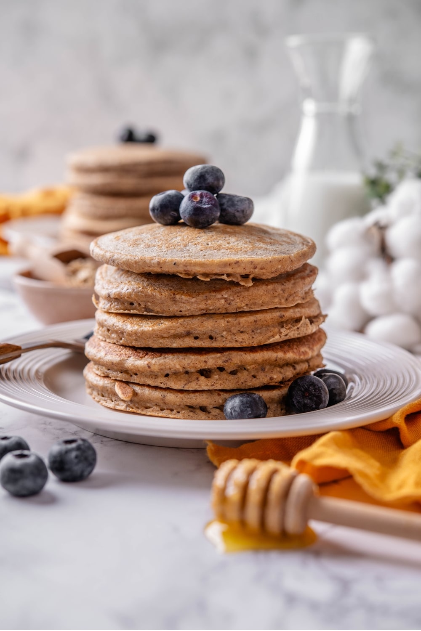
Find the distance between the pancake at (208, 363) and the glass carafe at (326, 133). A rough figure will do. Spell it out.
Thirty-five centimetres
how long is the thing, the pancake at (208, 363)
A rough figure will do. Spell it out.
Ten centimetres
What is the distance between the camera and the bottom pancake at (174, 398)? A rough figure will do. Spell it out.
Forty-five centimetres
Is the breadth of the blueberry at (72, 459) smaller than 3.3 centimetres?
Yes
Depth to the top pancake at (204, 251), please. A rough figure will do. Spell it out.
Forty-five centimetres
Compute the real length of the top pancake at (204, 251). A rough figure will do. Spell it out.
Ten centimetres
